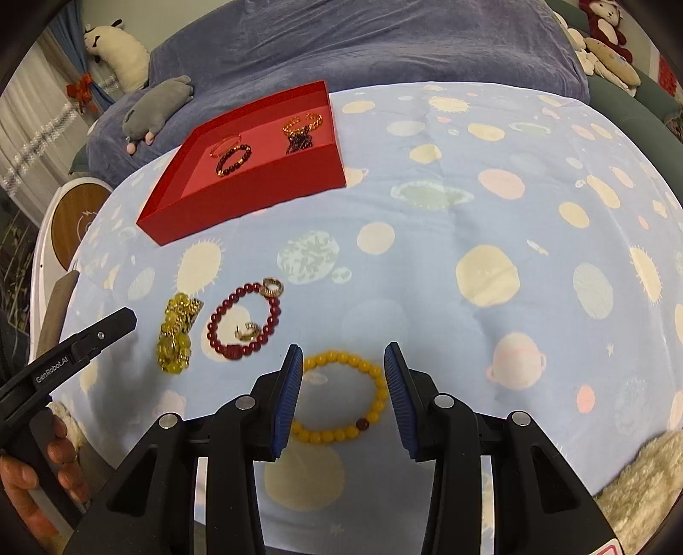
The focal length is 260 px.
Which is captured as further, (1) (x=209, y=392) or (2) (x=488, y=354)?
(1) (x=209, y=392)

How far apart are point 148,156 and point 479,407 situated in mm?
1304

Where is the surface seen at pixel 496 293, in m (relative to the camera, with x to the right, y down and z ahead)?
(0.102, 0.004, 0.155)

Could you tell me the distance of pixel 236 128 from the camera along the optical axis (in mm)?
366

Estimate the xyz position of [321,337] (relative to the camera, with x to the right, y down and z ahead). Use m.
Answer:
(-0.014, 0.032, 0.171)

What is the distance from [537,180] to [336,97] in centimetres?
35.7

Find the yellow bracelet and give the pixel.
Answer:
(342, 397)

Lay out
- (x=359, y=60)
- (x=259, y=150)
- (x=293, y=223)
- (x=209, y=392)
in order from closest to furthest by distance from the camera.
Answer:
(x=209, y=392) < (x=293, y=223) < (x=259, y=150) < (x=359, y=60)

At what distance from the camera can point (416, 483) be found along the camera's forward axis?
11.4 centimetres

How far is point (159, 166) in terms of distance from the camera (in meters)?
0.44

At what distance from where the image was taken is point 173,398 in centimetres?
17.0

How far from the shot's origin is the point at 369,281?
18.3 cm

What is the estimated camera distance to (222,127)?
358 millimetres

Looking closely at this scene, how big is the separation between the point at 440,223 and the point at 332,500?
8.19 inches

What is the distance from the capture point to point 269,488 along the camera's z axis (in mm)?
127

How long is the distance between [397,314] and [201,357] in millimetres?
153

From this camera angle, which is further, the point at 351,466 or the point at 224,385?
the point at 224,385

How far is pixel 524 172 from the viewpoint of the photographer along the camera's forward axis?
0.20 m
